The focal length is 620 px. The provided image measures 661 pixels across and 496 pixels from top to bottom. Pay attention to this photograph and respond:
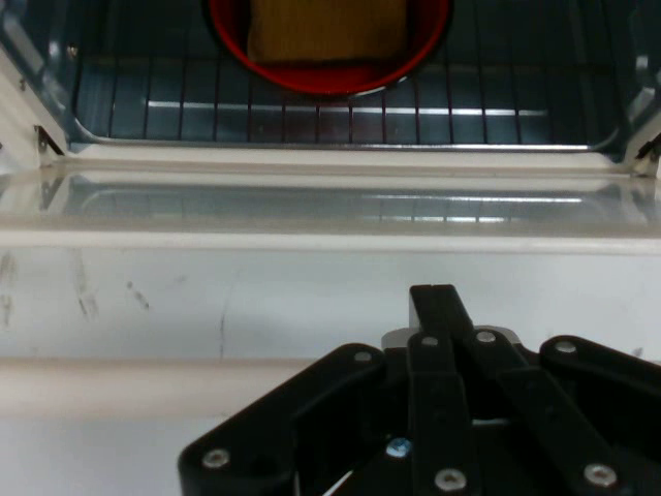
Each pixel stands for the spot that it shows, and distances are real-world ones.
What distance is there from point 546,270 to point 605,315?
49 mm

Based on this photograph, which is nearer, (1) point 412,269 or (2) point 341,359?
(2) point 341,359

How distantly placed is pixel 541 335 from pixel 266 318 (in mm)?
188

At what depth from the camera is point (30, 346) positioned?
42.9 cm

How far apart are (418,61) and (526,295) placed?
180 millimetres

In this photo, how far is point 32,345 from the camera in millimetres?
429

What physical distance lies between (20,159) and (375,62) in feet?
0.816

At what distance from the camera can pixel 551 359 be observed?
0.142 metres

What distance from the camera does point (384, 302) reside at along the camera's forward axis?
0.439 metres

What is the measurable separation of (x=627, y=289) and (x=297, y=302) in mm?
231

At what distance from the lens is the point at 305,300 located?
44.1 cm

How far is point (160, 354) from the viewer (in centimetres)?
42.5

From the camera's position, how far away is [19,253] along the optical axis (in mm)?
458

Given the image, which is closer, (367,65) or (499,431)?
(499,431)

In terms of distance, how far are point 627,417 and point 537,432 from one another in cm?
4.1

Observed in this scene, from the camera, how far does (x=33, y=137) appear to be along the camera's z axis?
1.313ft

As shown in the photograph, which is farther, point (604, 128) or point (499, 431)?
point (604, 128)

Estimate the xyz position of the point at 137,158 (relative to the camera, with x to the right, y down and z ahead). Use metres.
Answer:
(-0.130, -0.060, 0.423)

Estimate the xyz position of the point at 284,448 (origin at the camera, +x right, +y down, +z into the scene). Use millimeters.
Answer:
(-8, 35, 110)

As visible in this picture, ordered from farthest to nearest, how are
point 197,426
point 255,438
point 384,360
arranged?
point 197,426, point 384,360, point 255,438

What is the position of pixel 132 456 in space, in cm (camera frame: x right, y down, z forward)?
(-12.5, 13.2, 39.9)

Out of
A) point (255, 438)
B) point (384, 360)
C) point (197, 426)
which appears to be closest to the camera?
point (255, 438)

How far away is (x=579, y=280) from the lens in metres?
0.444
